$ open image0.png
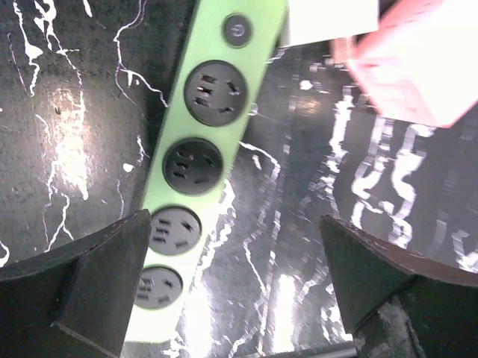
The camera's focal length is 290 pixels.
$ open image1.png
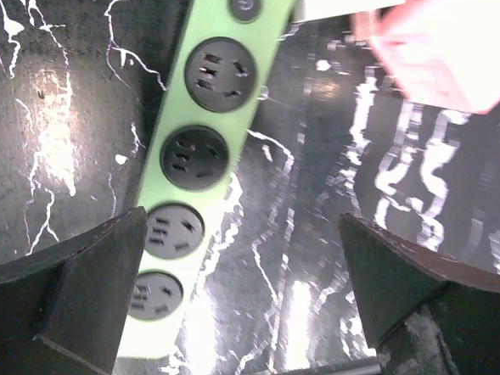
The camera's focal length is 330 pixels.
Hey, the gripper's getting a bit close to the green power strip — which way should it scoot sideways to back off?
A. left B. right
B
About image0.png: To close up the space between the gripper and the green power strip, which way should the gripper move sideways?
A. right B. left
B
